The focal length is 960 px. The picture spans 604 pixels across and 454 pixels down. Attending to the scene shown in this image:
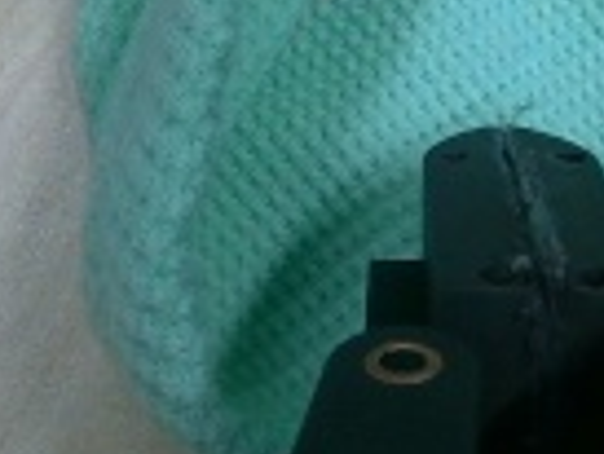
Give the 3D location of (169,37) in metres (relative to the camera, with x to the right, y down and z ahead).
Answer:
(-0.012, -0.018, 0.091)

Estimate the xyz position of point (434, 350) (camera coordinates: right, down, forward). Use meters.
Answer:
(0.010, 0.009, 0.071)

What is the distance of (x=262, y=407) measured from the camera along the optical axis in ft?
0.30

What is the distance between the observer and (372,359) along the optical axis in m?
0.07

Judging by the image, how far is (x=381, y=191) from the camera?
0.10 metres

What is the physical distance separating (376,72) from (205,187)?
0.02 meters

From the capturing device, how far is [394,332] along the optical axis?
7.4 centimetres

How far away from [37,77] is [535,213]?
6.5 centimetres

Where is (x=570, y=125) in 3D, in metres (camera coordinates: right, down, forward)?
(0.032, -0.012, 0.110)

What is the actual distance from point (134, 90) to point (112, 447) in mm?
39

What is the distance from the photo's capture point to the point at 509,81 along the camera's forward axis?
0.366 ft

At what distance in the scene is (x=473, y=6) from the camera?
0.12 meters

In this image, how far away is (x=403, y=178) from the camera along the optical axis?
97 mm

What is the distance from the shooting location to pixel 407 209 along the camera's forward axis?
96 mm

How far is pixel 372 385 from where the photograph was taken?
0.224 ft

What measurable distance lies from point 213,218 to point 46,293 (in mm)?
28

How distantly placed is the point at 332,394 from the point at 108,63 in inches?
2.47
